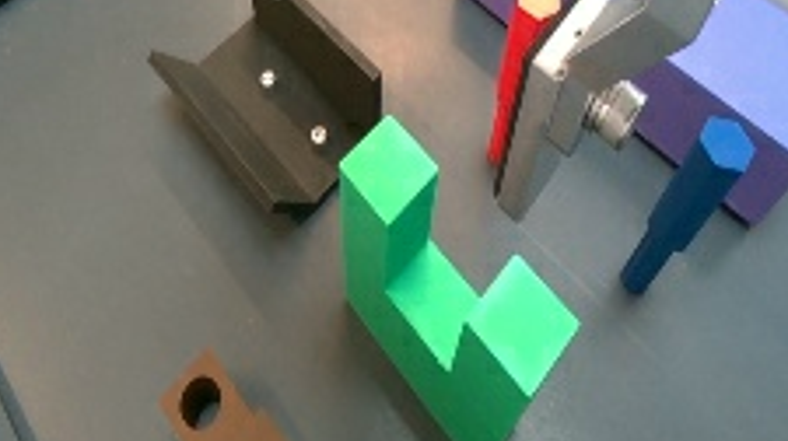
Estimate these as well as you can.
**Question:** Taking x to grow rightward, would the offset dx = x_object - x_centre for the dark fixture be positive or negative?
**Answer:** negative

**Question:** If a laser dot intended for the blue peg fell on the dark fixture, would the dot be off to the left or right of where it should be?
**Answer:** left

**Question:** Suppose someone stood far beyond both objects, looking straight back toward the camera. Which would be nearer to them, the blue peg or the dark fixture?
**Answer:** the dark fixture

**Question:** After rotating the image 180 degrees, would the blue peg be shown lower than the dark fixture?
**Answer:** no

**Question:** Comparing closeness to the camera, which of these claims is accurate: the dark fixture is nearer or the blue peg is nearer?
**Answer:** the blue peg is nearer

